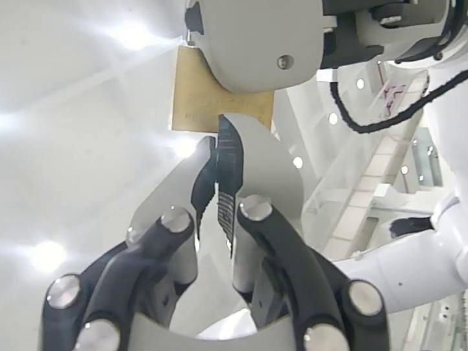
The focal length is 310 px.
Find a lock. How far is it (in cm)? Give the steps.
Pixel: (197, 93)
Edges: (173, 87), (273, 95)
Apparent size = √((273 − 173)² + (95 − 87)²) = 100 px
True size ≈ 4.1 cm
Depth = focal length × true size / apparent size = 310 × 4.1 / 100 = 12.7 cm
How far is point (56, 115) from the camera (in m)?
3.407
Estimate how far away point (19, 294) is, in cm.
326.8
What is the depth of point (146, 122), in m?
3.990
